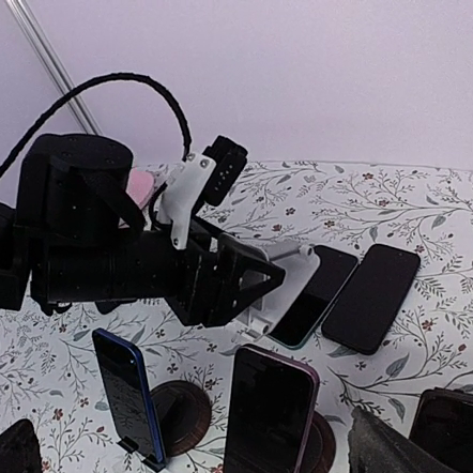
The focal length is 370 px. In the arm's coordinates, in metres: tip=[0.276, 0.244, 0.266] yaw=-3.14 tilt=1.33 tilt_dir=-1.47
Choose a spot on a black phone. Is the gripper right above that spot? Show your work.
Black phone: pixel (310, 305)
Where the gripper would land: below the picture
Gap right in the picture ≈ 0.047 m
Gap up in the picture ≈ 0.234 m
Picture right, in the arm's axes = (cos(yaw), sin(yaw)) = (cos(-3.14), sin(-3.14)) = (-1.000, -0.002)
Picture up, in the arm's axes = (-sin(yaw), cos(yaw)) = (0.002, -1.000)
Move = gap right × picture right + gap up × picture up = 0.047 × (-1.000, -0.002) + 0.234 × (0.002, -1.000) = (-0.047, -0.234) m
Goal = tip + move = (0.276, 0.244) + (-0.047, -0.234) = (0.229, 0.010) m
Distance to move = √((-0.047)² + (-0.234)²) = 0.239 m
Lined up (within 0.02 m)? 0.239 ≥ 0.02, so no
